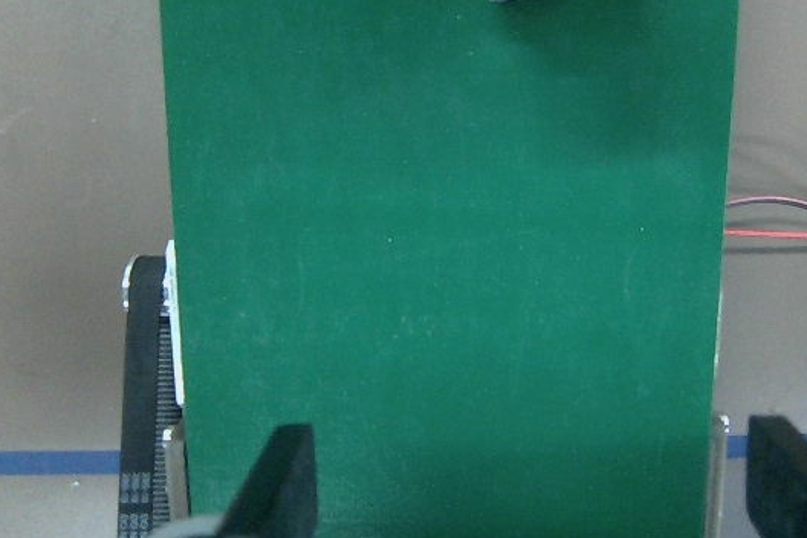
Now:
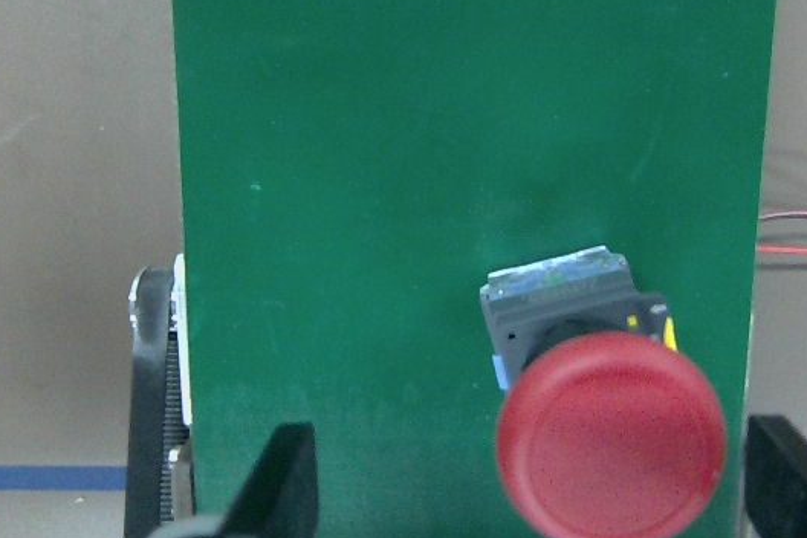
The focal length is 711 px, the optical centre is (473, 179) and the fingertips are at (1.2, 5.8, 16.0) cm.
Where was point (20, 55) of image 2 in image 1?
[12, 49]
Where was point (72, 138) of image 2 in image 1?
[64, 130]
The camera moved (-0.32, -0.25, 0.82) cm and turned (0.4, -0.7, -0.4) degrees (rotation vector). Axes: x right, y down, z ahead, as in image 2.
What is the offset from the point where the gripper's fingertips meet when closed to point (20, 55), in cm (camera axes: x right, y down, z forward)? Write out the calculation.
Match in image 1: (12, 49)
Lens distortion: small
With the camera's turn undone = (12, 49) rotated by (-0.4, 0.7, 0.4) degrees = (26, 52)
Disparity in x = 26 - 20 = 6 px, too small to triangulate
Depth ≈ 24.1 cm
Right of the camera = (x - centre x) * depth / focal length = (20 - 473) * 24.1 / 711 = -15.4 cm
Down from the camera = (y - centre y) * depth / focal length = (55 - 179) * 24.1 / 711 = -4.2 cm
From the fingertips = (right, down, depth) - fingertips = (-15.4, -4.2, 24.1) - (1.2, 5.8, 16.0) = (-16.6, -10.0, 8.1) cm
Would the fingertips close on that exact spot? no
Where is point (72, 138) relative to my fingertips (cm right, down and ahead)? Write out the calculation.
Match in image 1: (64, 130)
Lens distortion: small
With the camera's turn undone = (64, 130) rotated by (-0.4, 0.7, 0.4) degrees = (76, 133)
Disparity in y = 133 - 138 = -5 px, too small to triangulate
Depth ≈ 24.6 cm
Right of the camera = (x - centre x) * depth / focal length = (72 - 473) * 24.6 / 711 = -13.9 cm
Down from the camera = (y - centre y) * depth / focal length = (138 - 179) * 24.6 / 711 = -1.4 cm
From the fingertips = (right, down, depth) - fingertips = (-13.9, -1.4, 24.6) - (1.2, 5.8, 16.0) = (-15.1, -7.2, 8.6) cm
Would the fingertips close on that exact spot? no
